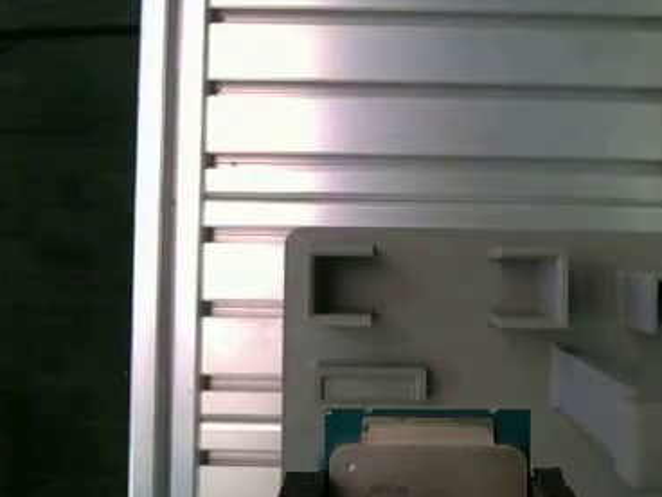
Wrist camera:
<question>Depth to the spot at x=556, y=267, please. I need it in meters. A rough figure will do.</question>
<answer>I'd estimate 0.34 m.</answer>
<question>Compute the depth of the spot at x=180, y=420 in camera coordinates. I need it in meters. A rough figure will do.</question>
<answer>I'd estimate 0.39 m.</answer>
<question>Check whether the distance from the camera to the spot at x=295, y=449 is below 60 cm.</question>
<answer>Yes.</answer>
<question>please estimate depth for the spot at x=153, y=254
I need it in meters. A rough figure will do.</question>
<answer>Depth: 0.39 m.</answer>
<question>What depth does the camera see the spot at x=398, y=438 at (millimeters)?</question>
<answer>About 155 mm from the camera.</answer>
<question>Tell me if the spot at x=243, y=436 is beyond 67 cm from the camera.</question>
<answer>No.</answer>
